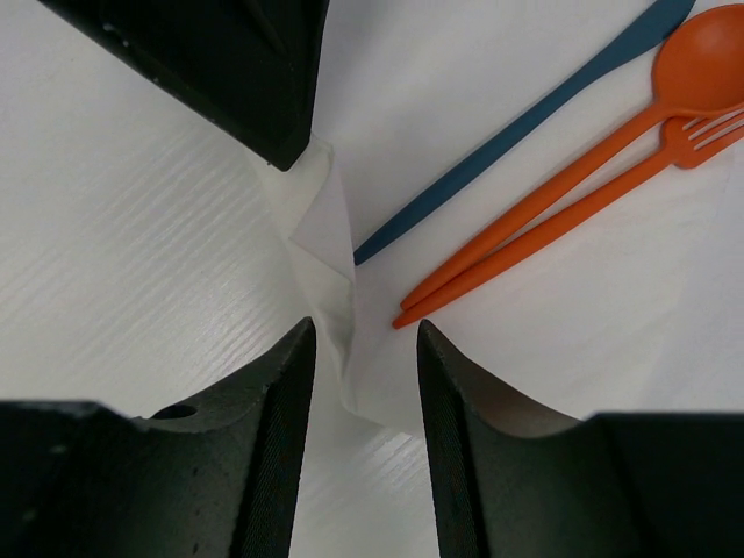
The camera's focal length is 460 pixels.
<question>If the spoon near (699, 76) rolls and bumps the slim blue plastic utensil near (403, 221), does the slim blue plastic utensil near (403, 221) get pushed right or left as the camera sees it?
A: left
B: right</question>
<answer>A</answer>
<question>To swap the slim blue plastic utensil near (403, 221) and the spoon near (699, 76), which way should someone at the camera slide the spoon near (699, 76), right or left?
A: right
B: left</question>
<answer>B</answer>
